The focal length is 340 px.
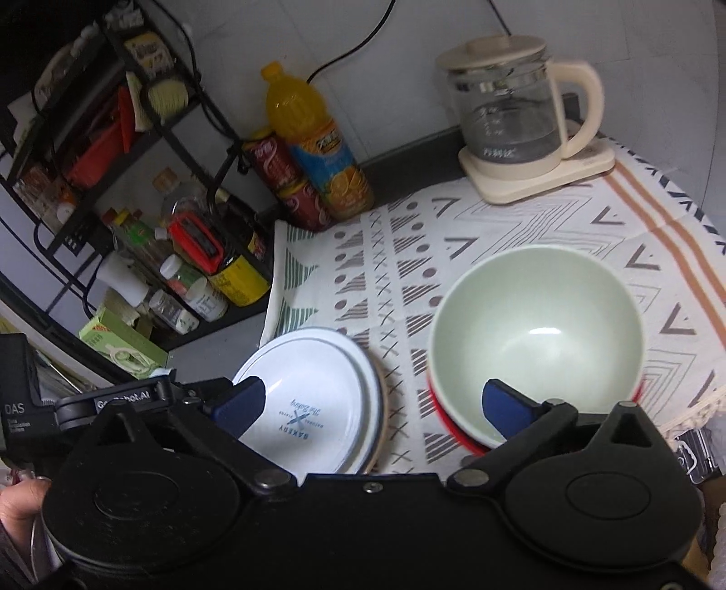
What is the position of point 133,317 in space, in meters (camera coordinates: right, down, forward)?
(-0.486, 0.037, 0.562)

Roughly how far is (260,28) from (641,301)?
62.0 centimetres

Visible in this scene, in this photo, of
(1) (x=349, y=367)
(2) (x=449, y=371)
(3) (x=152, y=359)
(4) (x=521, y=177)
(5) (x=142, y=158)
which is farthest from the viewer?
(3) (x=152, y=359)

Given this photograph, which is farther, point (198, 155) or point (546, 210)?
point (198, 155)

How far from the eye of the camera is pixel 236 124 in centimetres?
48.2

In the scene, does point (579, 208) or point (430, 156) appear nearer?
point (579, 208)

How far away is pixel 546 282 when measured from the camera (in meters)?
0.249

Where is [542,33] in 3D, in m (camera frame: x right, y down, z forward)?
(0.292, -0.457, 0.387)

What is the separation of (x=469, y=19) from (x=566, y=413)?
0.573 m

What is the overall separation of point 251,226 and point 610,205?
0.529m

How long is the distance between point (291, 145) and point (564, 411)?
1.601 ft

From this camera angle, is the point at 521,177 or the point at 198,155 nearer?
the point at 521,177

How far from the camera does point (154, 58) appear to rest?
31.6 cm

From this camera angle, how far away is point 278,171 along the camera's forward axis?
19.81 inches

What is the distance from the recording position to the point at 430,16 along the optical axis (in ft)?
1.240

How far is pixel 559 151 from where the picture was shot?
382 millimetres

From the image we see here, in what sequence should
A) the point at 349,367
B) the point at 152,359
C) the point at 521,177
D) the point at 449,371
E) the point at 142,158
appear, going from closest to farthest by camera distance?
the point at 449,371, the point at 349,367, the point at 521,177, the point at 142,158, the point at 152,359

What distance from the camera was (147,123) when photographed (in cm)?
30.5

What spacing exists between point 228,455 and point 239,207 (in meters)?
0.520

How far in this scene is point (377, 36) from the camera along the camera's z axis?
1.326ft

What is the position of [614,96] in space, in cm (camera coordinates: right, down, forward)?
(49.6, -41.7, 46.4)

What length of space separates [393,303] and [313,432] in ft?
0.587

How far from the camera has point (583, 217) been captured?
0.362 m
